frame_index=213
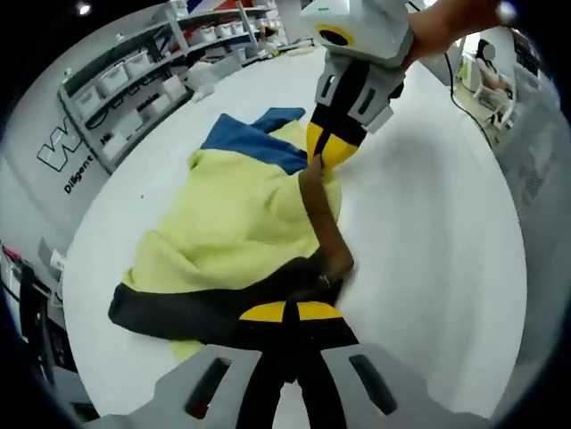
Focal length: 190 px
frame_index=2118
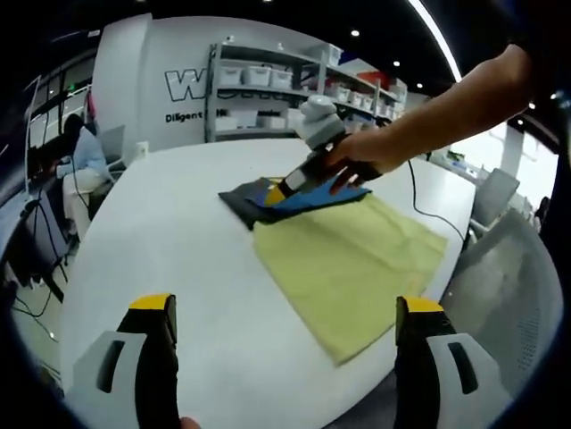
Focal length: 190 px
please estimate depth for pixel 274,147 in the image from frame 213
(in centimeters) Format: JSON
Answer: {"answer_cm": 23.1}
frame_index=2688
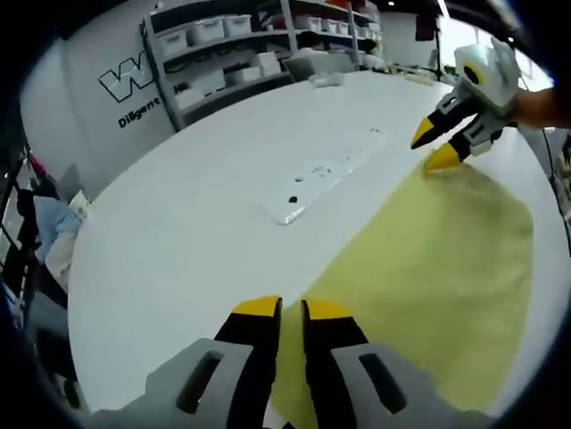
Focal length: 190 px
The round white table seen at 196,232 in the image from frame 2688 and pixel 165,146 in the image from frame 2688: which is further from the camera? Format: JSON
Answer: {"answer": "pixel 165,146 in the image from frame 2688"}
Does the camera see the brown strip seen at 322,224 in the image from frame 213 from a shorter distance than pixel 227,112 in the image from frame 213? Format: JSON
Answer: {"answer": true}
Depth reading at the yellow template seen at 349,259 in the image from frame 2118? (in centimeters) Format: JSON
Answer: {"answer_cm": 26.1}
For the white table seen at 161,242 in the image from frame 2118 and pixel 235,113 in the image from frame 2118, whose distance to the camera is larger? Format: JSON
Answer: {"answer": "pixel 235,113 in the image from frame 2118"}
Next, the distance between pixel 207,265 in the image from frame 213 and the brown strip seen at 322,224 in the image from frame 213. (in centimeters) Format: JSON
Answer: {"answer_cm": 10.1}
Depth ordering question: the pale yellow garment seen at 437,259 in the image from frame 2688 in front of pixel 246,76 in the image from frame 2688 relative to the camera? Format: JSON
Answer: {"answer": true}
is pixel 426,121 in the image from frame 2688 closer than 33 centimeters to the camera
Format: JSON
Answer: {"answer": true}
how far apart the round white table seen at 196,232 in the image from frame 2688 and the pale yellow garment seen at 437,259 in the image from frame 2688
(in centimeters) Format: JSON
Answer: {"answer_cm": 25.4}
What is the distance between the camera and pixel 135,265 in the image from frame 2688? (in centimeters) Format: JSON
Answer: {"answer_cm": 18.5}
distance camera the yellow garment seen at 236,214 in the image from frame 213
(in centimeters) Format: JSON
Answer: {"answer_cm": 16.7}
